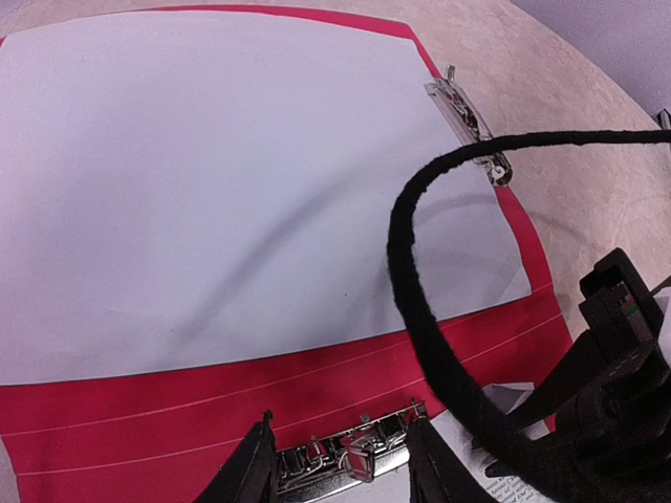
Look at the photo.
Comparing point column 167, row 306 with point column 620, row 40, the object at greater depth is point column 620, row 40.
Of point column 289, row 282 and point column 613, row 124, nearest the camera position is point column 289, row 282.
